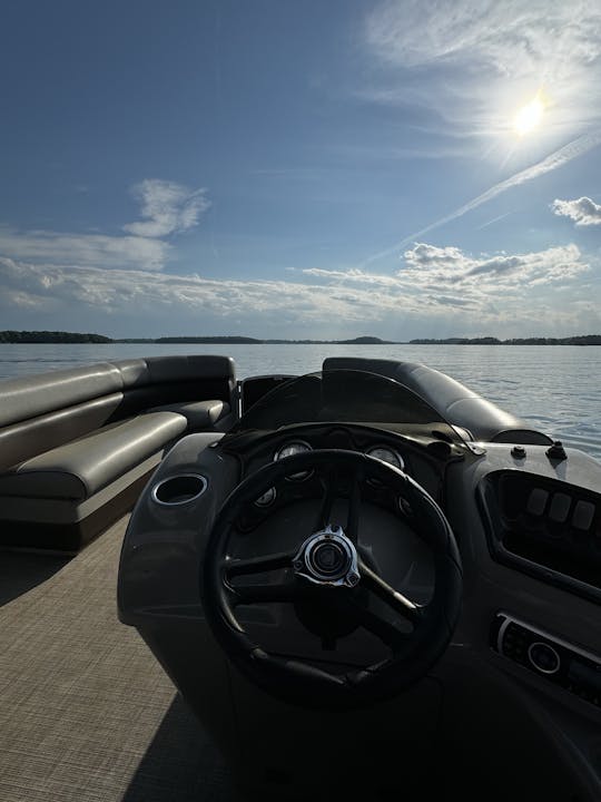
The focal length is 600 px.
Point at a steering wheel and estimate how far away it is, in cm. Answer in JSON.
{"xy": [333, 583], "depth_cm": 76.8}
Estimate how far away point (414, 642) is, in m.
0.76
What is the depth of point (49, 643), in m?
1.49
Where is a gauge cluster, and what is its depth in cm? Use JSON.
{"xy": [344, 440], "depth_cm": 108.5}
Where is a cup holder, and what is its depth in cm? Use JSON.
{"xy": [179, 489], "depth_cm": 114.9}
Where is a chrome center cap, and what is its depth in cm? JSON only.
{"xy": [327, 558], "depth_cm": 78.6}
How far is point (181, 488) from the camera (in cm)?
115.0
